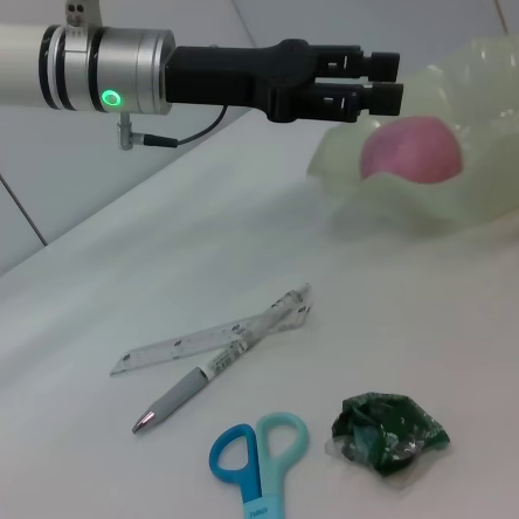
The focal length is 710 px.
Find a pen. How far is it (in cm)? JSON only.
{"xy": [200, 375], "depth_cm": 43.2}
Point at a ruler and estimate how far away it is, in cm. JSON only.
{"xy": [214, 338], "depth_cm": 47.3}
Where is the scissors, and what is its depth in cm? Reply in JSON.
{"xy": [261, 481], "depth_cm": 33.5}
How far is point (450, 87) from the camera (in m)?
0.549
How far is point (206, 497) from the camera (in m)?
0.351
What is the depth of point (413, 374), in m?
0.354
